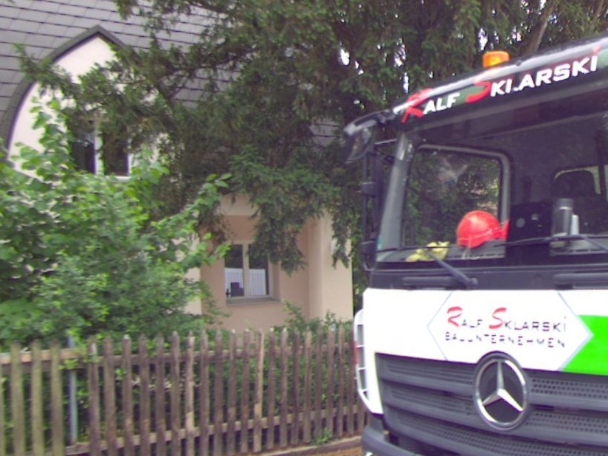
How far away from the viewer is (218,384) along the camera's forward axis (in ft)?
19.7

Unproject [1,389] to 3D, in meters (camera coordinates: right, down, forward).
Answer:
(-1.81, 0.96, 4.81)

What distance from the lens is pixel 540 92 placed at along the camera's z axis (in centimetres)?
317

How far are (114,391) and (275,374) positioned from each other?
130 centimetres

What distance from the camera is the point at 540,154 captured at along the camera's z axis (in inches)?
183

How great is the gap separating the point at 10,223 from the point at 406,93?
3868mm

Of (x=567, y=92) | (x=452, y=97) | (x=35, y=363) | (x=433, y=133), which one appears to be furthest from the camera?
(x=35, y=363)

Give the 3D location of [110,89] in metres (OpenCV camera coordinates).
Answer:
(-1.93, -1.35, 8.07)

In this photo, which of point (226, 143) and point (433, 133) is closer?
point (433, 133)

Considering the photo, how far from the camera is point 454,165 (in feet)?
14.2

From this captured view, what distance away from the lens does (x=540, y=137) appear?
4642 millimetres

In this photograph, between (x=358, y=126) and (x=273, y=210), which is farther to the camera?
(x=273, y=210)

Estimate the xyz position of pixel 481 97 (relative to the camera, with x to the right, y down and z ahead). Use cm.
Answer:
(83, -58, 336)

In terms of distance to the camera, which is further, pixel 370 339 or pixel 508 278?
pixel 370 339

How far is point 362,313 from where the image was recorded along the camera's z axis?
387cm

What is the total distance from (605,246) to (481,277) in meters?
0.60

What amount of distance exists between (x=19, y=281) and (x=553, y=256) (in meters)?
4.66

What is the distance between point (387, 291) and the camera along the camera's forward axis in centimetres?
365

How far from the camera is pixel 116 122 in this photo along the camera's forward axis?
7.98 m

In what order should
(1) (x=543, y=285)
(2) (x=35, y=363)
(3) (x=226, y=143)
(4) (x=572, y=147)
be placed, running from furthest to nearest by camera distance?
1. (3) (x=226, y=143)
2. (2) (x=35, y=363)
3. (4) (x=572, y=147)
4. (1) (x=543, y=285)

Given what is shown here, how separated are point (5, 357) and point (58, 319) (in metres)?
0.40

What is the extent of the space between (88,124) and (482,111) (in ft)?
19.1

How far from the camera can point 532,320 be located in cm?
280
